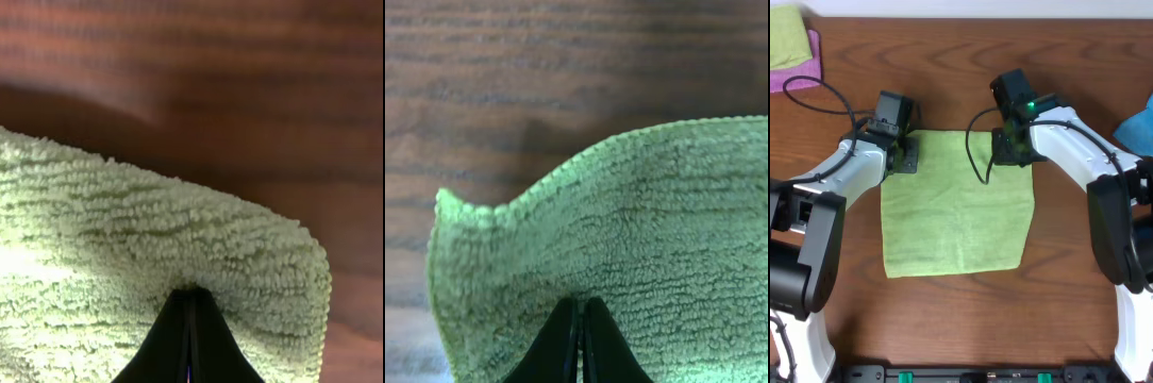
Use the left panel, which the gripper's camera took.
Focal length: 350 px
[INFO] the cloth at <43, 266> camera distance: 9 cm
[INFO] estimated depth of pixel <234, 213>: 9 cm
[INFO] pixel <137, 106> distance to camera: 9 cm
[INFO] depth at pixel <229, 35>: 8 cm
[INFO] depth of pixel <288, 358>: 10 cm
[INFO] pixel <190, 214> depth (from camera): 9 cm
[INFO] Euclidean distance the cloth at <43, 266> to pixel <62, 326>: 2 cm
